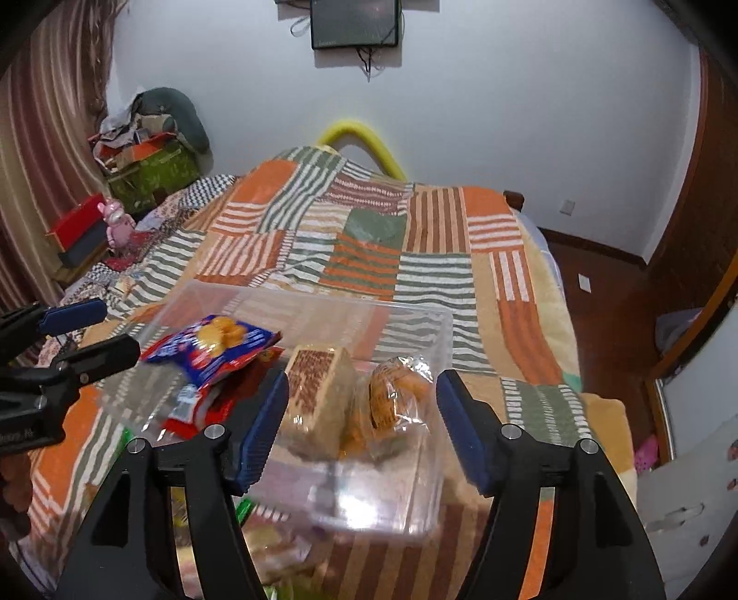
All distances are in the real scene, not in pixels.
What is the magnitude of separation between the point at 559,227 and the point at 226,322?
181.1 cm

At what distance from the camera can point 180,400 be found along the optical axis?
20.1 centimetres

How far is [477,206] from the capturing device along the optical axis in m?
0.521

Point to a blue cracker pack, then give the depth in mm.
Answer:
[221, 346], 194 mm

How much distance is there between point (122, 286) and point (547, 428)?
2.855 feet

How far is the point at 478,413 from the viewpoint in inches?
3.22

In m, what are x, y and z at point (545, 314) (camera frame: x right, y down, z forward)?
(0.274, 0.012, 0.357)

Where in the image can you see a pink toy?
(115,221)

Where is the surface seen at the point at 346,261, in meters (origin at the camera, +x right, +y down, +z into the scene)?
(-0.023, -0.073, 0.463)

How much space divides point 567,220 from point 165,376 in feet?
6.208

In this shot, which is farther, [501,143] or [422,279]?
[501,143]

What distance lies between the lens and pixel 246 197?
1.940ft

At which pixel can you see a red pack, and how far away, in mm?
[193,411], 190 mm

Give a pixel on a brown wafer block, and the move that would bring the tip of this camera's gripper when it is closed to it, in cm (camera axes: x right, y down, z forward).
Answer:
(318,383), offset (-2.8, 1.3, 5.1)

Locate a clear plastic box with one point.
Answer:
(406, 323)

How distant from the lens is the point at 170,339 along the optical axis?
19.5 centimetres

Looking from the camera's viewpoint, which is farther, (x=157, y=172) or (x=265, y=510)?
(x=157, y=172)

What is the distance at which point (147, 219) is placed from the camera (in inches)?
34.46

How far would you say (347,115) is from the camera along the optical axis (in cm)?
117.2

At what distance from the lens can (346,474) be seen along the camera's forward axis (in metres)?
0.182

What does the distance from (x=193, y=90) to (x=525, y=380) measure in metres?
1.910

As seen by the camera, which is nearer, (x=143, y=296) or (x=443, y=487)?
(x=443, y=487)
